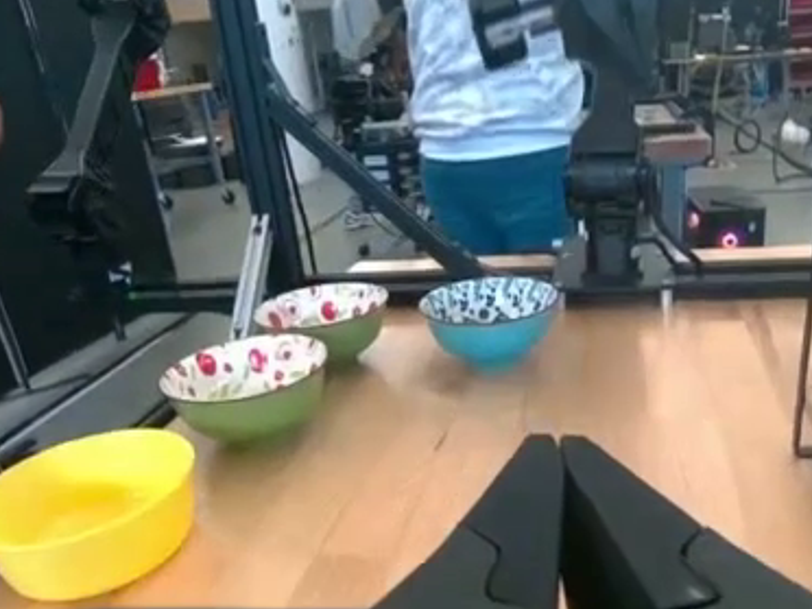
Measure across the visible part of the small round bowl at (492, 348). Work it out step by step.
True size ≈ 10.2 cm
Edges: (428, 324), (551, 324)
Apparent size = 551 - 428 = 123 px
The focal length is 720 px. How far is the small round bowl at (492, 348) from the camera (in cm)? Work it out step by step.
Distance = focal length · true size / apparent size = 720 · 10.2 / 123 = 59.7 cm
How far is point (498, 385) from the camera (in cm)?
55.9
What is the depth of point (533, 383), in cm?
55.7
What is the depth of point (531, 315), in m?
0.588
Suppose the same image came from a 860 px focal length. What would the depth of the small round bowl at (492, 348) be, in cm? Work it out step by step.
Distance = focal length · true size / apparent size = 860 · 10.2 / 123 = 71.3 cm
